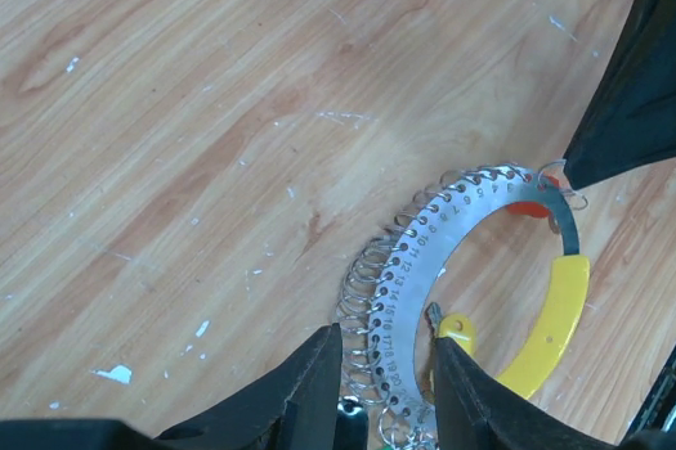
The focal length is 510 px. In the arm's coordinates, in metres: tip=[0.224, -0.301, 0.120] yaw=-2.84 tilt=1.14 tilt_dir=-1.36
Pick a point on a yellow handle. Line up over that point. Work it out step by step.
Yellow handle: at (531, 367)
Spot straight below the gripper: (343, 372)
Error right in the picture ≈ 0.081 m
Error up in the picture ≈ 0.002 m
Picture right, in the arm's axes = (cos(yaw), sin(yaw)) = (cos(-2.84), sin(-2.84)) = (-0.955, -0.297)
Picture up, in the arm's axes = (-sin(yaw), cos(yaw)) = (0.297, -0.955)
Move = error right × picture right + error up × picture up = 0.081 × (-0.955, -0.297) + 0.002 × (0.297, -0.955) = (-0.077, -0.026) m
Target = tip + move = (0.224, -0.301) + (-0.077, -0.026) = (0.147, -0.327) m
Distance to move = √((-0.077)² + (-0.026)²) = 0.081 m
Lined up to begin with (within 0.02 m)? 0.081 ≥ 0.02, so no
